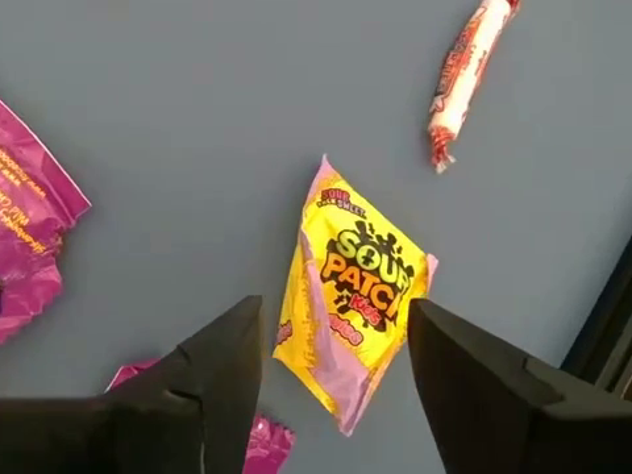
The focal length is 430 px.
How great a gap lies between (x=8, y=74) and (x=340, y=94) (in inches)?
4.33

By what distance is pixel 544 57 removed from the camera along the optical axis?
0.206m

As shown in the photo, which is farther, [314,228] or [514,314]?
[514,314]

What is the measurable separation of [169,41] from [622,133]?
0.228 metres

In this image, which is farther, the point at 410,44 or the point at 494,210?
the point at 494,210

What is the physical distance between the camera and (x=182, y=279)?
5.75 inches

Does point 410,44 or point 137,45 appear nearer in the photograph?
point 137,45

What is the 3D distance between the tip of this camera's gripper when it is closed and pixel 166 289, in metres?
0.067

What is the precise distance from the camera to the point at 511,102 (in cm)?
19.9

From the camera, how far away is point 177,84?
14.3cm

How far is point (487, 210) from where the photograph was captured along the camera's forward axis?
0.197m

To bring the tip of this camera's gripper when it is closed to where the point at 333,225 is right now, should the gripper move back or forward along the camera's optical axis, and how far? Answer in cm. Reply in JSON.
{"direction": "forward", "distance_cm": 4.4}

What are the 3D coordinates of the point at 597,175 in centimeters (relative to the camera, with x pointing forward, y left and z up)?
(22.4, -14.4, 3.1)

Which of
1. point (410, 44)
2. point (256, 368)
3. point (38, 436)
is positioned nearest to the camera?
point (38, 436)

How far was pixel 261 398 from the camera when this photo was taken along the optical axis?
159mm

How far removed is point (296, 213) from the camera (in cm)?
16.1

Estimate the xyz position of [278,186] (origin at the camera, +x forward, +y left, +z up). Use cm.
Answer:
(15.8, 1.4, 1.9)

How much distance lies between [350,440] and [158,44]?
166 mm

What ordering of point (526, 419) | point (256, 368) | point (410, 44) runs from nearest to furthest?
point (526, 419) → point (256, 368) → point (410, 44)

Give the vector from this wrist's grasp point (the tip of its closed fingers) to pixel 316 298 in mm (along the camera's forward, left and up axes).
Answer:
(32, 6, -1)

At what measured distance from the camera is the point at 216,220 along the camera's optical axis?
150 mm

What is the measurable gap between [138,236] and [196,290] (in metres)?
0.027

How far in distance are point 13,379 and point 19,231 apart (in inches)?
1.84

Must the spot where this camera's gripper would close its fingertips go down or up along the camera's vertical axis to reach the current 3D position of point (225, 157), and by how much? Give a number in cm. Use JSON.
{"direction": "up", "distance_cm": 4.7}

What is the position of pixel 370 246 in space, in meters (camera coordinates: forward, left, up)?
(0.156, -0.020, -0.004)

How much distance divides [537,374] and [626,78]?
23.0cm

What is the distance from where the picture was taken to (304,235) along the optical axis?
148mm
